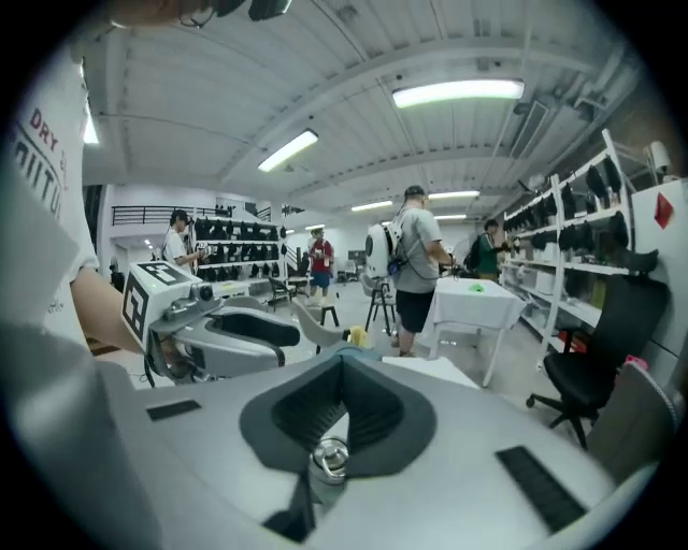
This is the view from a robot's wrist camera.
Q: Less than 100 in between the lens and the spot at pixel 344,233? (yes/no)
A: No
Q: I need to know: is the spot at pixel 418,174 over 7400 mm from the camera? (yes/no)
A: No
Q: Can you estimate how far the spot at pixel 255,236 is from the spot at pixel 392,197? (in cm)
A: 390.4 cm
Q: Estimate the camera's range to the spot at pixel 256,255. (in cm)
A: 306.3 cm
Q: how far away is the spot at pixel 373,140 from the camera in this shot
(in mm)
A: 2096 mm
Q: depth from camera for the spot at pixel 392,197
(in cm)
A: 447.5 cm
